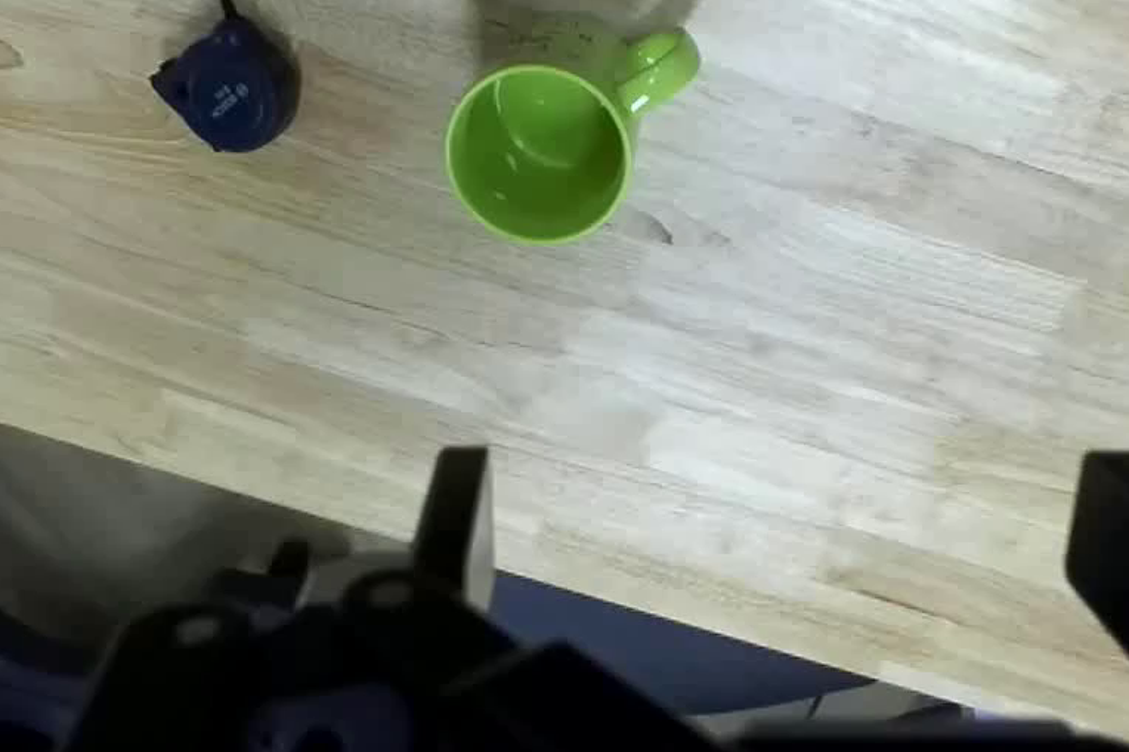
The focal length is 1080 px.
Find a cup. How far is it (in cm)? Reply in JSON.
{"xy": [543, 126], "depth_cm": 57.0}
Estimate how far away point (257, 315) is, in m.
0.670
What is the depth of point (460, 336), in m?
0.659
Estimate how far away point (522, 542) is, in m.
0.740
